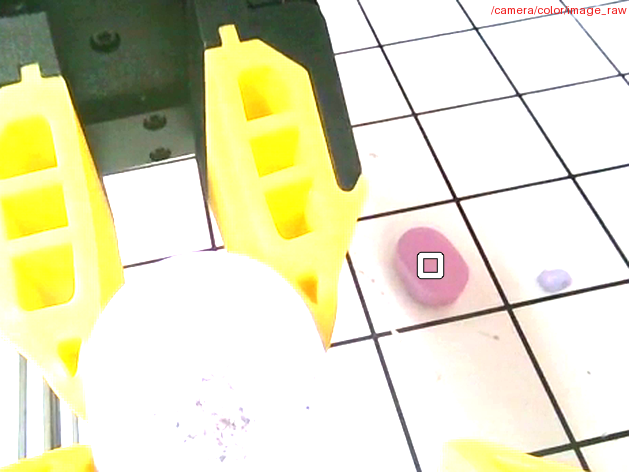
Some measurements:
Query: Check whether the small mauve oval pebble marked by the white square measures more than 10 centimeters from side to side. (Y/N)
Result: N
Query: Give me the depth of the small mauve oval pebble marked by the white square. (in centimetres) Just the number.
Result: 38.0
